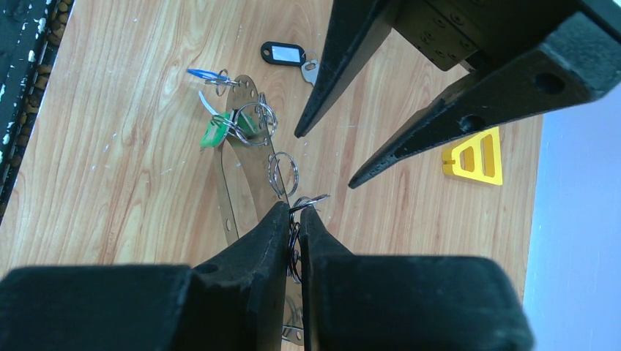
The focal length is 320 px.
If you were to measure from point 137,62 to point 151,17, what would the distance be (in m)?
0.04

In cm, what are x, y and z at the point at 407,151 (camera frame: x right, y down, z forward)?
(4.5, -1.0, 14.2)

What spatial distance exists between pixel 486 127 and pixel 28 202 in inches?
10.79

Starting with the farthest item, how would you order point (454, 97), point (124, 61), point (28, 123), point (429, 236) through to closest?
point (429, 236), point (124, 61), point (28, 123), point (454, 97)

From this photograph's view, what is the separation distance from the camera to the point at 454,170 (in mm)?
425

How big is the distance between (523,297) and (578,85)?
627mm

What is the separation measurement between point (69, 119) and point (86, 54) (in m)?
0.05

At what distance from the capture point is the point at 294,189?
0.31m

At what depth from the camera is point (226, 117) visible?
0.19 meters

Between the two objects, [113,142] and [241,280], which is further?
[113,142]

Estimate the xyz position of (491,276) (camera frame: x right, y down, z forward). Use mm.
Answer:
(19, 11, 33)

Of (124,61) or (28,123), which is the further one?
(124,61)

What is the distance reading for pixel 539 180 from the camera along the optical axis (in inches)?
22.99

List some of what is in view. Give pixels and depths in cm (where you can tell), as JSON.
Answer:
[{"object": "keyring", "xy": [273, 175]}, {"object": "green tag", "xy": [214, 133], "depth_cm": 19.6}, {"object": "black tag", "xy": [285, 53], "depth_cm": 30.9}]

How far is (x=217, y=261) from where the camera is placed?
3.34 inches

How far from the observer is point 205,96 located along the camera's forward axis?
0.891ft

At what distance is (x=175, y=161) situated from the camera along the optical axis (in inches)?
10.18

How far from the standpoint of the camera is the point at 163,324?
3.5 cm
